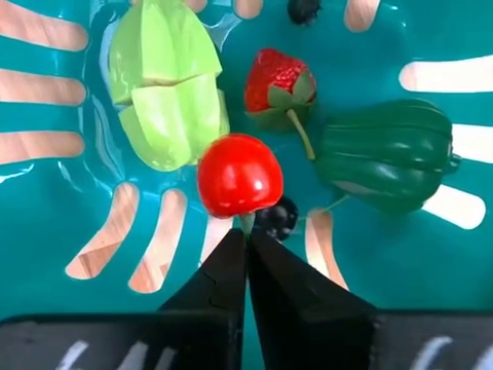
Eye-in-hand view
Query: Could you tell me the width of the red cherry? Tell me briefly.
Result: Around 26mm across.
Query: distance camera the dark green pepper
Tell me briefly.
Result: It's about 132mm away.
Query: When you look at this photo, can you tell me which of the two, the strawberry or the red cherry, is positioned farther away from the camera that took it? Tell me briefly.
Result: The strawberry.
